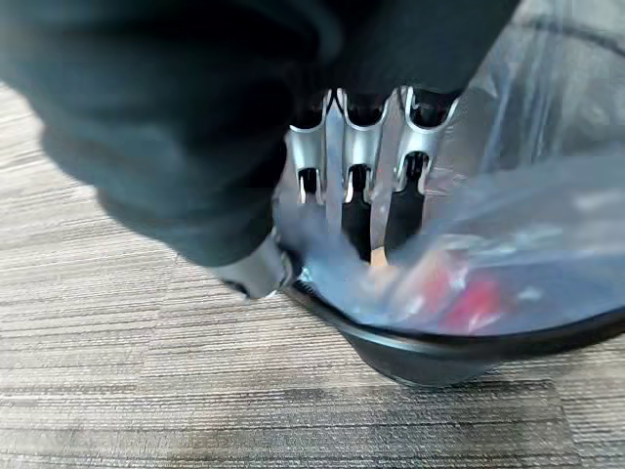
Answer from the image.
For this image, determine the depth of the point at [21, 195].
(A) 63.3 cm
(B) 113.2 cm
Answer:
(A)
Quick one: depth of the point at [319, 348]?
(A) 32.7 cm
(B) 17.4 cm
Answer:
(A)
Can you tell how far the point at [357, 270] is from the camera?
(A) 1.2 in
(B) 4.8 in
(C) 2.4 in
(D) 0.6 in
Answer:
(B)
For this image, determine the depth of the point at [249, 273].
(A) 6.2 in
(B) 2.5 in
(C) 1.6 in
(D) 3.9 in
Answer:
(D)
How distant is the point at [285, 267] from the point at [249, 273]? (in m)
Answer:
0.020 m
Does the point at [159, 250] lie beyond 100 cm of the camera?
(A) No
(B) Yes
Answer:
(A)
